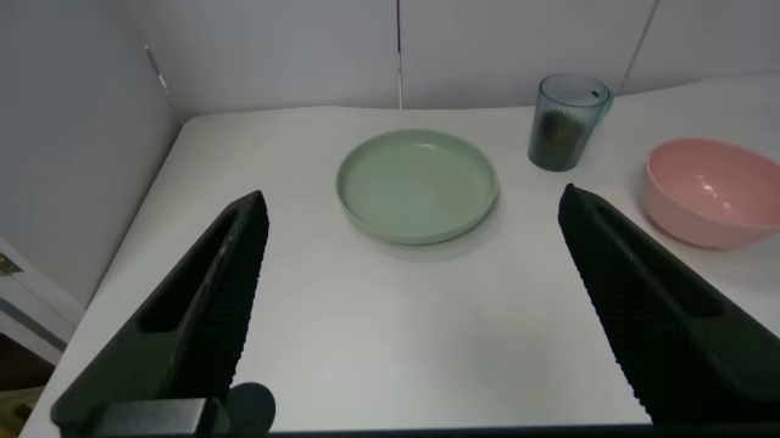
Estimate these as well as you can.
the cup overall length ... 0.13 m.
the cup camera depth ... 0.49 m.
